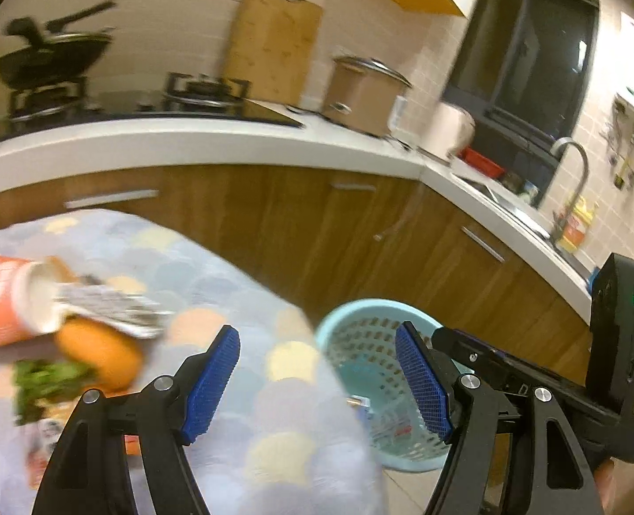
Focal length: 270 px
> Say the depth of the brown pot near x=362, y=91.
Around 0.690 m.
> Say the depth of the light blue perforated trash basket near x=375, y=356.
Around 0.469 m.
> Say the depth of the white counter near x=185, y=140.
Around 0.315 m.
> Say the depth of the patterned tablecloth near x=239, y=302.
Around 0.261 m.
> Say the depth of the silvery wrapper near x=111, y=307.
Around 0.145 m.
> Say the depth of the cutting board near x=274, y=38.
Around 0.695 m.
